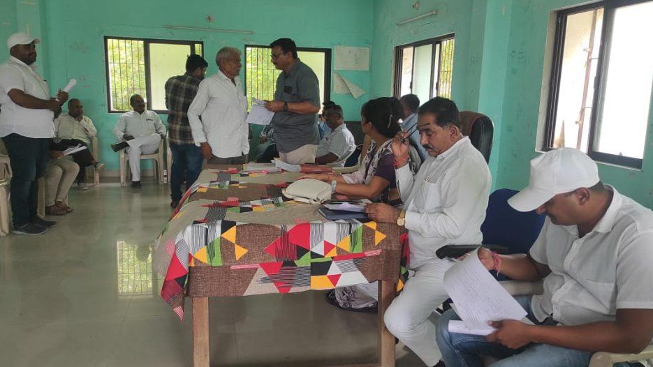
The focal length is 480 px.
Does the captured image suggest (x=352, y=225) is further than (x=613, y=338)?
Yes

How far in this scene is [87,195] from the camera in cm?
579

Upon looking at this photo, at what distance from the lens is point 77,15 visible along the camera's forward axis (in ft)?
21.3

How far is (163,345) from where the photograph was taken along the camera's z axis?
2.33 metres

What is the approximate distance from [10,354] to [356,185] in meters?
1.78

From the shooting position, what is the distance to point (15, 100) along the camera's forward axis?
372 cm

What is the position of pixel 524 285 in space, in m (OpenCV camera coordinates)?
(0.69, 0.35, 1.67)

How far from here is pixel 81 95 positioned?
6.69 m

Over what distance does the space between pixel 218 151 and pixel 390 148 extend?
6.04ft

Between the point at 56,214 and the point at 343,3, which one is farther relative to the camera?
the point at 343,3

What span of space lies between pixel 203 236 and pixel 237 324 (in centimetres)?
102

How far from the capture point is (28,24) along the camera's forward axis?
615 cm

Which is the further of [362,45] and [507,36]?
[362,45]

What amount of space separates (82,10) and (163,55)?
1.15m

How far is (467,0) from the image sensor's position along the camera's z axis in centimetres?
476

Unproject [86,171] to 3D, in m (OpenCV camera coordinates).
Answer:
(-3.18, -0.16, 6.37)

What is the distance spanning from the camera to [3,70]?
3.69 meters

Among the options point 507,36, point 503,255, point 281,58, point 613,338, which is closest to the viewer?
point 613,338

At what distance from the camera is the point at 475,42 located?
14.4 feet

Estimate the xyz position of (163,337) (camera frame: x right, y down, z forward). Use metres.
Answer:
(-0.82, 0.77, 2.41)

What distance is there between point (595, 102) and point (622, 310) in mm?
2732

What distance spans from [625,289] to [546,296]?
34 centimetres

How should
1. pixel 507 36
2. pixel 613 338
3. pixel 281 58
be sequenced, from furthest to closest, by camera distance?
pixel 507 36 > pixel 281 58 > pixel 613 338
